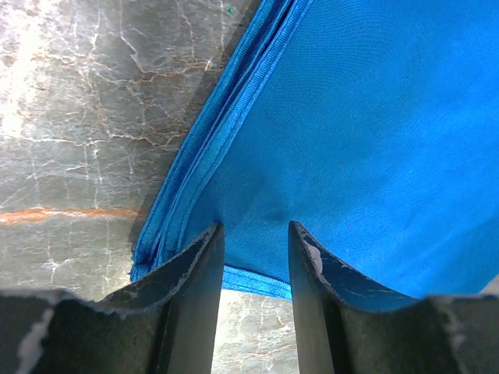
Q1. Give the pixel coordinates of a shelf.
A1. I don't see any shelf in this image.

Q2. Tell me how much farther the gripper must advance to line up with the napkin near 405,117. No need to be exact.
A2. 4 cm

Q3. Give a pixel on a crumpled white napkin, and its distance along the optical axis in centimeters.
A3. I can't see the crumpled white napkin here.

